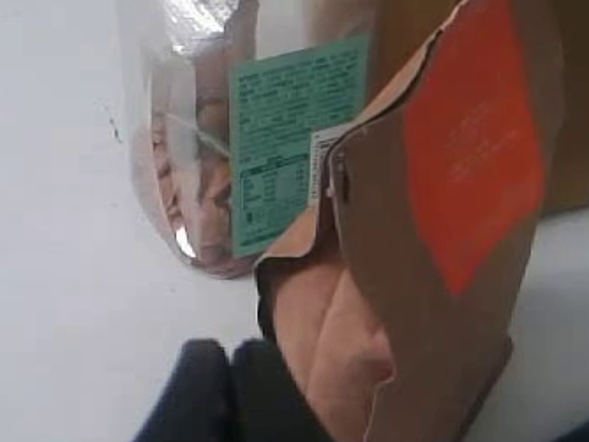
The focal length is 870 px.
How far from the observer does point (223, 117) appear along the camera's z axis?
335 mm

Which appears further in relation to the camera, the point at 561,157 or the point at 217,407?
the point at 561,157

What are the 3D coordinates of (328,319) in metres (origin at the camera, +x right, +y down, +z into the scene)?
(0.009, 0.025, 0.228)

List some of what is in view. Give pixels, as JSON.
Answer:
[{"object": "gold-lidded clear jar", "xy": [249, 55]}]

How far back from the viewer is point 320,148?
36.5cm

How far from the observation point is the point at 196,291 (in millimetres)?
382

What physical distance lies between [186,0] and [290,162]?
0.271 ft

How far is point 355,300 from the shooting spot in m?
0.221

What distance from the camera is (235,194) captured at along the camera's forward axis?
35.7 centimetres

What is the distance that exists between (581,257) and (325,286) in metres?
0.227

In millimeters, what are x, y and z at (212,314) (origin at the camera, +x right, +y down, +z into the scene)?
(-35, 40, 371)

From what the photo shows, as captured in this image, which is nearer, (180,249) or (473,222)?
(473,222)

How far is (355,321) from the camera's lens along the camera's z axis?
22.4 cm

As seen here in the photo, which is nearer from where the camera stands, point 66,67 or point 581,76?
point 581,76

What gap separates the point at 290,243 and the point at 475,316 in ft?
0.248

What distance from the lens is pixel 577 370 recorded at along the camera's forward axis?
0.359 meters

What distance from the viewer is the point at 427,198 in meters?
0.233

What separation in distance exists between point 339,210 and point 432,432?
0.357ft
